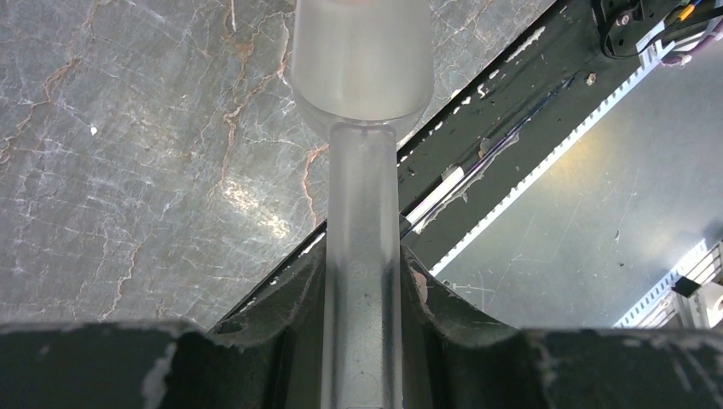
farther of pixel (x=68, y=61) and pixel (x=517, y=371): Pixel (x=68, y=61)
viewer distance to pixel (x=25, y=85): 21 centimeters
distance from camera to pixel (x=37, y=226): 24 centimeters
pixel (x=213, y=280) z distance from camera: 30 centimeters
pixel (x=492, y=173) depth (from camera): 36 centimeters
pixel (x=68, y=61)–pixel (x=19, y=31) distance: 2 centimeters
